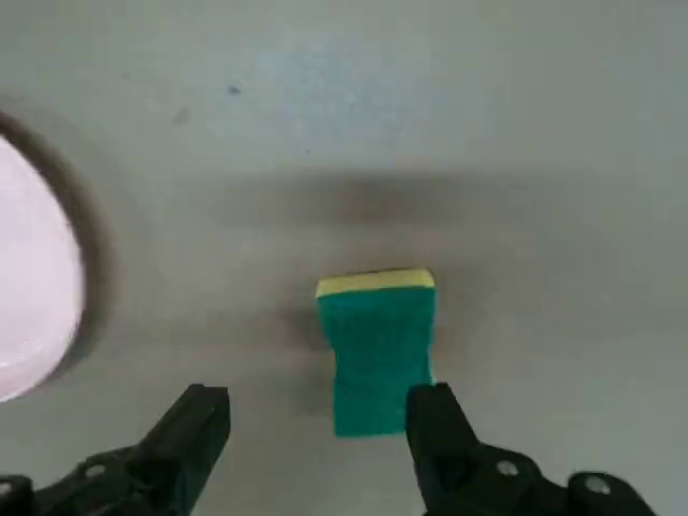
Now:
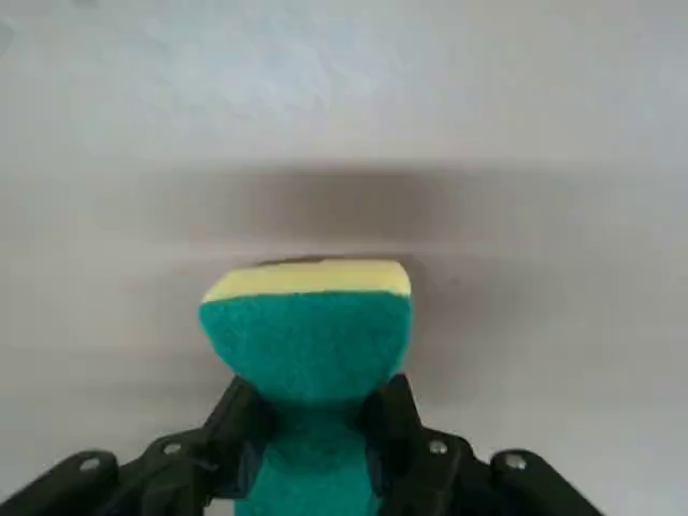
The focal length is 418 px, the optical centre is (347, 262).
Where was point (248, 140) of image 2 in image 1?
[342, 183]
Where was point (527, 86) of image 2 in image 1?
[519, 147]
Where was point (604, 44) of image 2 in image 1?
[567, 121]
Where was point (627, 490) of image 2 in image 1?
[596, 418]
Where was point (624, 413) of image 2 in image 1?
[591, 362]
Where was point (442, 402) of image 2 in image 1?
[465, 354]
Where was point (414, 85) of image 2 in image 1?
[447, 148]
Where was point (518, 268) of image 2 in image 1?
[516, 262]
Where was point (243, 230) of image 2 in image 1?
[336, 240]
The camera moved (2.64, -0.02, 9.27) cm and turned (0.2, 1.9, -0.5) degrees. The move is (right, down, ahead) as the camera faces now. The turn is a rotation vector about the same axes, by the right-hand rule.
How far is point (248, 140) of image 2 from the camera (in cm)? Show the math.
Match in image 1: (342, 183)
Lens distortion: small
With the camera's turn undone = (342, 183) rotated by (-0.2, -1.9, 0.5) degrees = (329, 184)
Disparity in x = 329 − 248 = 81 px
Pixels from centre = 329 − 347 = -18 px
Depth = (focal length × move right − pixels from centre × move ahead) / disparity = (418 × 2.64 − (-18) × 9.27) / 81 = (1103.52 − (-166.86)) / 81 = 1270.38 / 81 = 15.7 cm
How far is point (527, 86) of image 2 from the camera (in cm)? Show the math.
Match in image 1: (519, 147)
Lens distortion: small
With the camera's turn undone = (519, 147) rotated by (-0.2, -1.9, 0.5) degrees = (504, 151)
Disparity in y = 151 − 86 = 65 px
Pixels from centre = 151 − 262 = -111 px
Depth = (focal length × move down − pixels from centre × move ahead) / disparity = (418 × (-0.02) − (-111) × 9.27) / 65 = (-8.36 − (-1028.97)) / 65 = 1020.61 / 65 = 15.7 cm
